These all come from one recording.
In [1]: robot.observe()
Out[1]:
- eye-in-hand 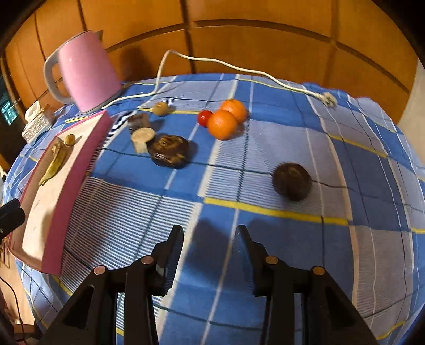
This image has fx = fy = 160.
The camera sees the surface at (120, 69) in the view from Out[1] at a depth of 16 in.
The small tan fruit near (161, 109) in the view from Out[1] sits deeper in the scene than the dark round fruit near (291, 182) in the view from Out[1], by 4 in.
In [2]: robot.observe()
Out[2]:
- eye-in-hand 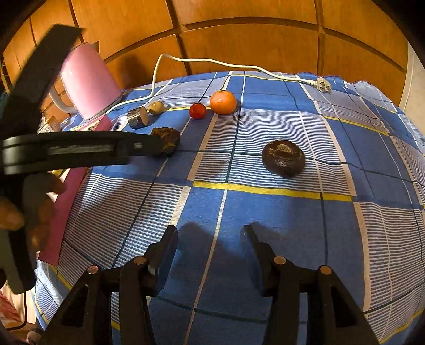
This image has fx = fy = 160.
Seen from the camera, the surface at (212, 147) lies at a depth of 7 in.
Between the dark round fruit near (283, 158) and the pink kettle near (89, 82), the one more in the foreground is the dark round fruit.
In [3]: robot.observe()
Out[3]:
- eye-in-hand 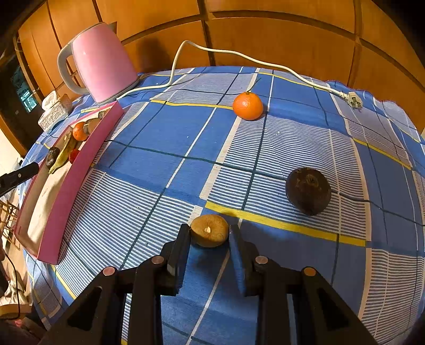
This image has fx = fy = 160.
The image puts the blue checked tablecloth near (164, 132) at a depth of 8 in.
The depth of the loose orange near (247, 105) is 7 in.
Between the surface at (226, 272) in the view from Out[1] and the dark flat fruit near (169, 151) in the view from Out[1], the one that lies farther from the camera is the dark flat fruit near (169, 151) in the view from Out[1].
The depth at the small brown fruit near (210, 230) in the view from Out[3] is 4 in.
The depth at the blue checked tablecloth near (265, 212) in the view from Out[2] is 5 in.
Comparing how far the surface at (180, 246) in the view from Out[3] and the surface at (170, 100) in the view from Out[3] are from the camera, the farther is the surface at (170, 100) in the view from Out[3].
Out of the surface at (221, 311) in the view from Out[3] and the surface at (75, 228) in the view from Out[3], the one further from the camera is the surface at (75, 228) in the view from Out[3].
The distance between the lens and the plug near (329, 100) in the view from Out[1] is 10 in.
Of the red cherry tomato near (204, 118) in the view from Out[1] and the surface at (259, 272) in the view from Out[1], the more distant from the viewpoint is the red cherry tomato near (204, 118) in the view from Out[1].
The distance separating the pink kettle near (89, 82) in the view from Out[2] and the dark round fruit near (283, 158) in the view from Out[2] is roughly 19 in.
